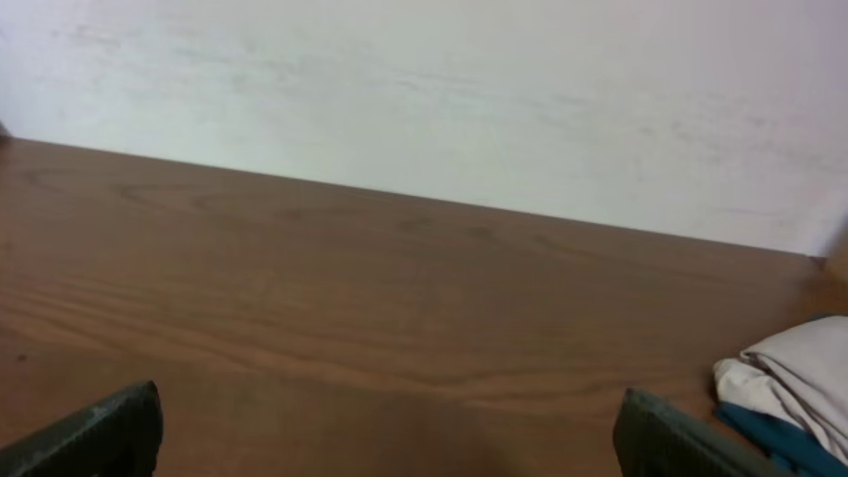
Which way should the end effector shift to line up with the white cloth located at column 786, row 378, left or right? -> right
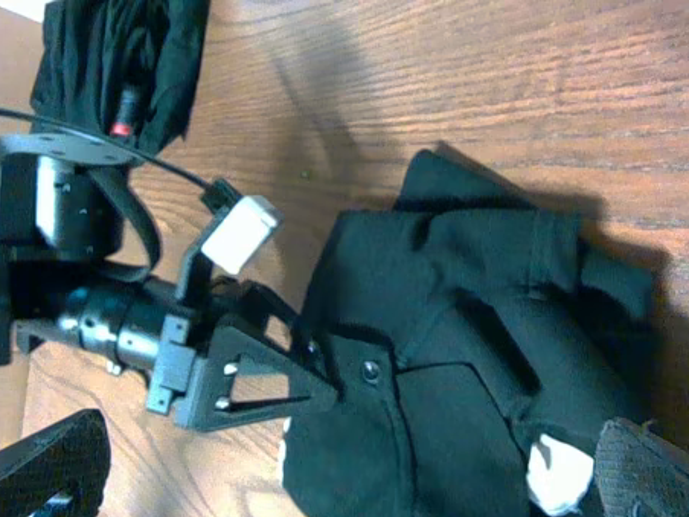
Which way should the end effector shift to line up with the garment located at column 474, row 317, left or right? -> right
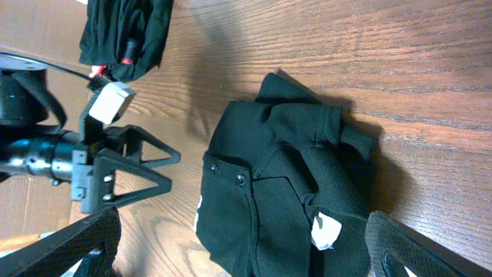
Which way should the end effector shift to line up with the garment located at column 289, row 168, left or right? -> right
